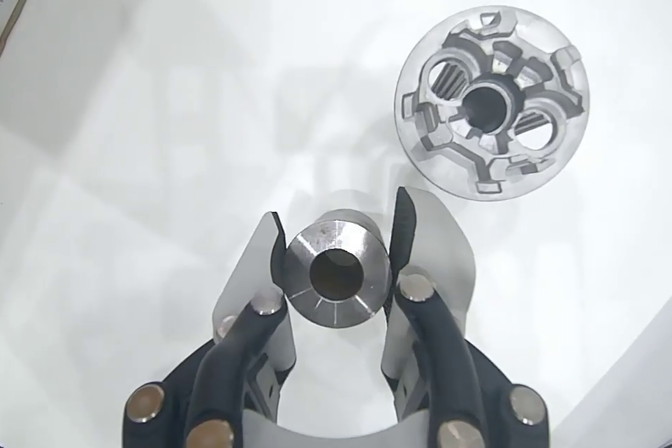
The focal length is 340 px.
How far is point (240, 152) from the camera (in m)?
0.164
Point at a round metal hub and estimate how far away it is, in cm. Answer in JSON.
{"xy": [490, 103], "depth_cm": 9.8}
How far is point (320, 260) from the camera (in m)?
0.105
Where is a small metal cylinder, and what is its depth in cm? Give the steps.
Position in the image: (337, 277)
Endpoints: (284, 268), (389, 268)
Size in the image = 389 − 284 = 105 px
True size ≈ 3.3 cm
Distance from the camera = focal length × true size / size in the image = 340 × 3.3 / 105 = 10.7 cm
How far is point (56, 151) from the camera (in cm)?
17.3
